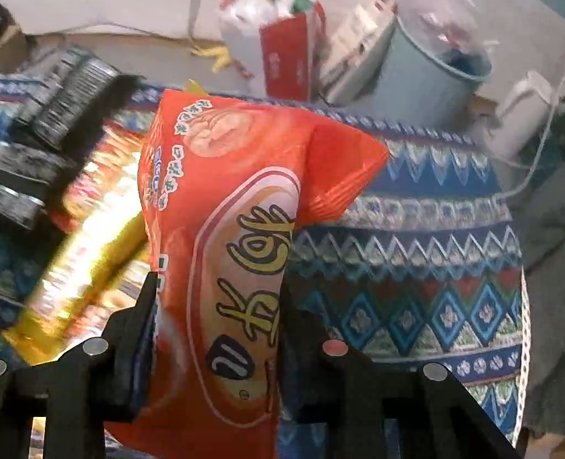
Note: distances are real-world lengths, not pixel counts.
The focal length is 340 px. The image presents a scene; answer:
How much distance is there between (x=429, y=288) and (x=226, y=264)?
0.694 feet

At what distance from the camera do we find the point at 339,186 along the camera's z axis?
0.114 meters

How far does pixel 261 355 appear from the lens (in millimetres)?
89

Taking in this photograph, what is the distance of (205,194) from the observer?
9.7cm

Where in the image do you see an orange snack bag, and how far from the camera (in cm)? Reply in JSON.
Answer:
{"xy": [236, 261], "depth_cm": 9.3}

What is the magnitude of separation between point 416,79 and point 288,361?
2.224 ft

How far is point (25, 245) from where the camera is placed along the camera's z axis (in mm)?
213

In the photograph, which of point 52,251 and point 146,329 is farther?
point 52,251

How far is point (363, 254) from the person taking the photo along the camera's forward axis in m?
0.260

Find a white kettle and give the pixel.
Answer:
(524, 112)

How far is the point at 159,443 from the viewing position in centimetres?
8.4

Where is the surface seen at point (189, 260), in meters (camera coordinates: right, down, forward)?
(-0.025, 0.009, 0.092)

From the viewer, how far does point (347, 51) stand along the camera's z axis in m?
0.681

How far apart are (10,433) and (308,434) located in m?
0.202

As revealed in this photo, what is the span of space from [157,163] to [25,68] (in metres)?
1.023

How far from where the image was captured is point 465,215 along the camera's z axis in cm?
27.1

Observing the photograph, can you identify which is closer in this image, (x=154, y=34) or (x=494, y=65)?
(x=494, y=65)

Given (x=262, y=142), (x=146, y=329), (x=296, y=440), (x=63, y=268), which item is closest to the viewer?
(x=146, y=329)

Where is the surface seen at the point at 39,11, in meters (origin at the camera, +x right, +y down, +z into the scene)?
(-0.676, -0.632, 0.647)
